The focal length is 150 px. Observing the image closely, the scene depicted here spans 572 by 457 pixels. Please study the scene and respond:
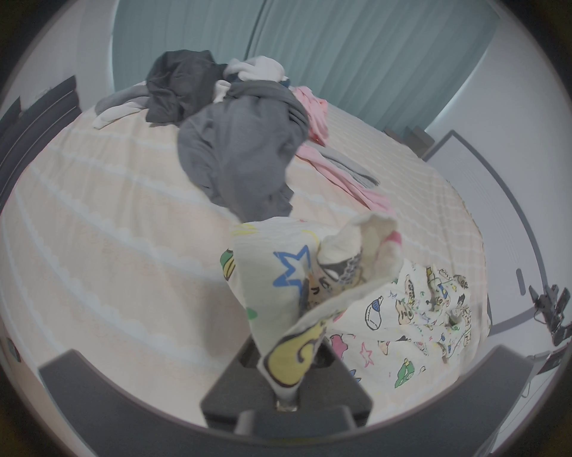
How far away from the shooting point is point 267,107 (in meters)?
0.118

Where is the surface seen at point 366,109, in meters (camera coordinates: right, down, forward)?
(0.720, -1.058, 1.056)

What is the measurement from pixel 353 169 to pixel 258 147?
0.302m

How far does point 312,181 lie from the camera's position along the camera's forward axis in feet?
0.881

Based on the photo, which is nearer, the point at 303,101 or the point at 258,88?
the point at 258,88

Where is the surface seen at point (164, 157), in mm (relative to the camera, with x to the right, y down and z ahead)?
(-185, -108, 185)

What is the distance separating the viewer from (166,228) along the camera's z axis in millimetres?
142

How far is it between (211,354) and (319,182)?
0.290 meters

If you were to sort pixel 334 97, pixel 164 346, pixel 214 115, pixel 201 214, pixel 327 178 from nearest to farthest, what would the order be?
pixel 164 346 → pixel 214 115 → pixel 201 214 → pixel 327 178 → pixel 334 97

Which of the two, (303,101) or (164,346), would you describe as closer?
(164,346)

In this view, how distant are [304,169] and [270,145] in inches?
6.83

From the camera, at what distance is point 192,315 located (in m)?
0.113

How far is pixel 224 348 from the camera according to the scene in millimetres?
109

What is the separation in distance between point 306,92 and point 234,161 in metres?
0.318

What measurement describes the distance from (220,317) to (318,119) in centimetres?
37.7

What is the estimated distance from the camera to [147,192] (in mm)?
151

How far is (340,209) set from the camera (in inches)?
10.01

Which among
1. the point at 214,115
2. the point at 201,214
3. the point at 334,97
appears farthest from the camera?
the point at 334,97

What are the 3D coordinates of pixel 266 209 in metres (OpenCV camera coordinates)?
(-0.017, -0.018, 0.140)

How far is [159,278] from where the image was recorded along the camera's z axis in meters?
0.117

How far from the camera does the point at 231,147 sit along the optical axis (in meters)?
0.113

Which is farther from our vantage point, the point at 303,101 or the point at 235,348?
the point at 303,101

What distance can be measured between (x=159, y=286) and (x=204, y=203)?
0.106m
